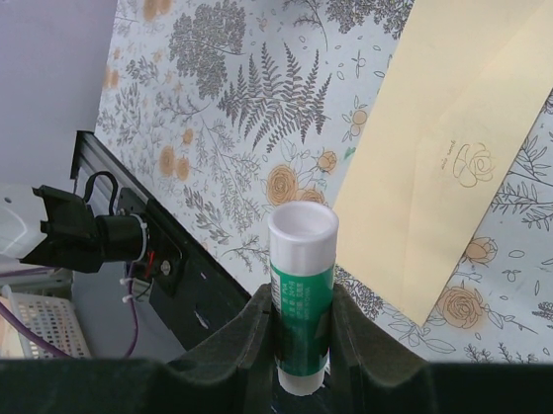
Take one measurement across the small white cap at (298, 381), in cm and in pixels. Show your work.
True size ≈ 1.6 cm
Edge pixels: (279, 382), (323, 381)
Size in the image = sqrt((323 - 279)^2 + (382 - 381)^2) = 44 px
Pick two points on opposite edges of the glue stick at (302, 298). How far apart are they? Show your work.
True size ≈ 1.8 cm
Edge pixels: (272, 298), (331, 298)
Size in the image = 331 - 272 = 59 px
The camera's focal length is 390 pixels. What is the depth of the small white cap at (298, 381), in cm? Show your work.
Depth = focal length * true size / size in the image = 390 * 1.6 / 44 = 14.2 cm
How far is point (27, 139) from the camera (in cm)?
65.0
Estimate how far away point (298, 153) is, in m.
0.342
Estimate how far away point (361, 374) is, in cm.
7.1
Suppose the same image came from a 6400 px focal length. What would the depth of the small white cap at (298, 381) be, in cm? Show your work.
Depth = focal length * true size / size in the image = 6400 * 1.6 / 44 = 232.7 cm
